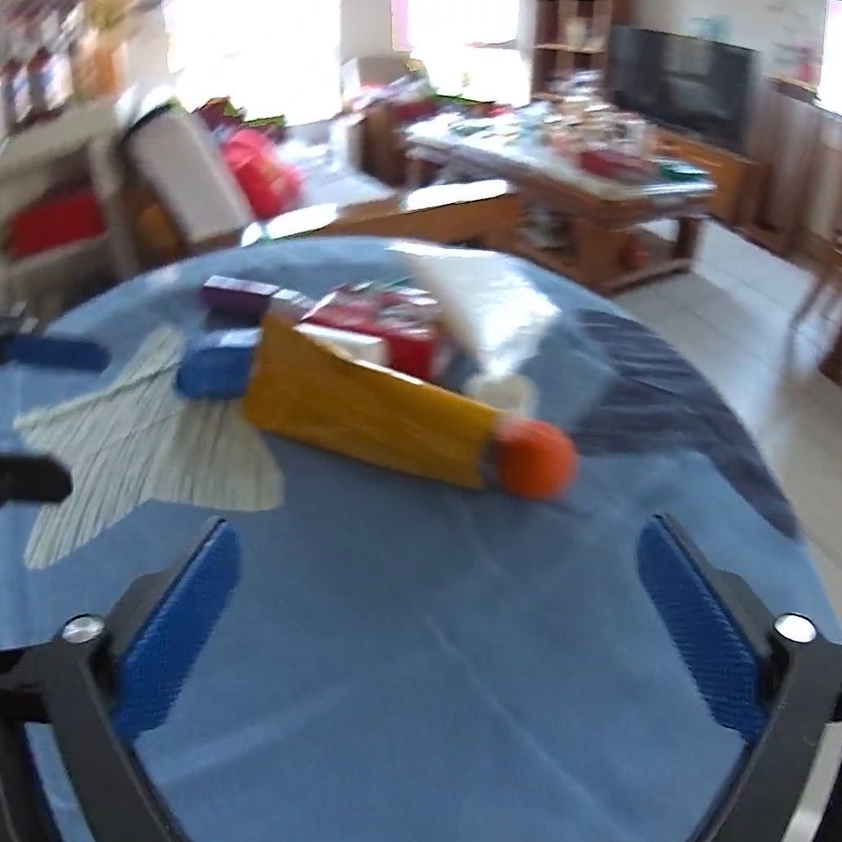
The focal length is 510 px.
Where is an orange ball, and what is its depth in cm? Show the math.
Location: (536, 460)
Edges: (494, 458), (577, 458)
Span in the image = 577 − 494 = 83 px
Physical span ≈ 4.3 cm
Depth = focal length × physical span / span in the image = 510 × 4.3 / 83 = 26.4 cm
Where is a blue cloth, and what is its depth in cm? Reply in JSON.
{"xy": [441, 691], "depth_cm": 17.7}
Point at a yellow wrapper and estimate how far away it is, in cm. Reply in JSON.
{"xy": [315, 397], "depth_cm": 26.6}
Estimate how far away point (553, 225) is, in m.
2.21
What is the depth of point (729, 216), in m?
2.88
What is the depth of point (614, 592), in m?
0.21
